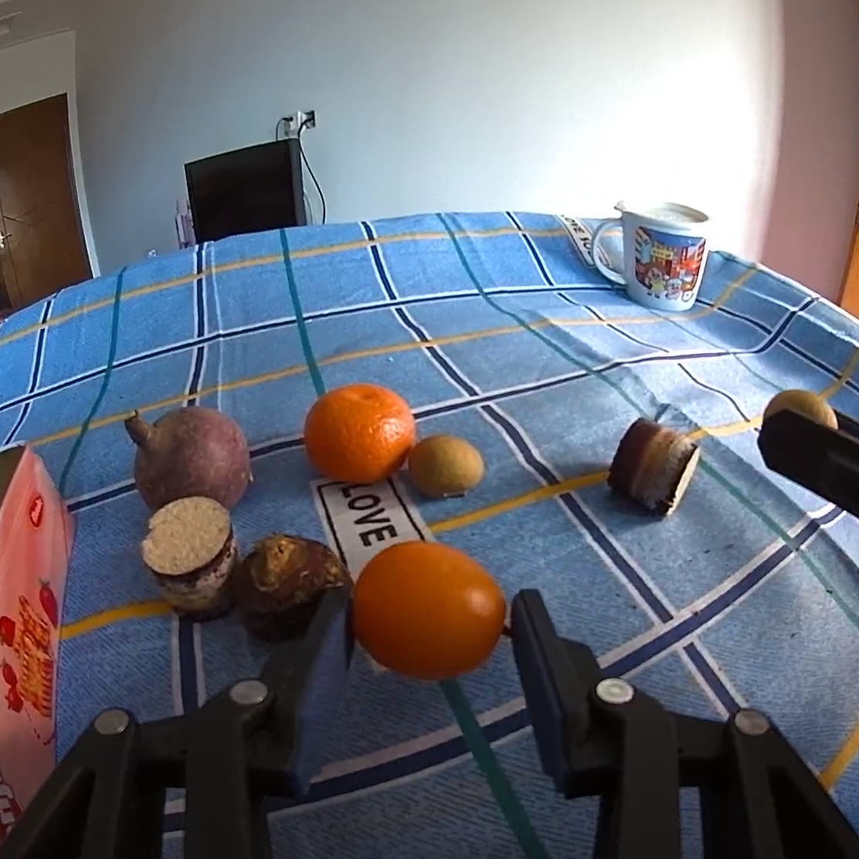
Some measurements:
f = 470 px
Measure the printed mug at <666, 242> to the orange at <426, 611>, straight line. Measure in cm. 40.2
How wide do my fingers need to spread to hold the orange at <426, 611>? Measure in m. 0.037
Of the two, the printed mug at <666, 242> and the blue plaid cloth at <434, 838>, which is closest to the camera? blue plaid cloth
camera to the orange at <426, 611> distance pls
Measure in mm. 105
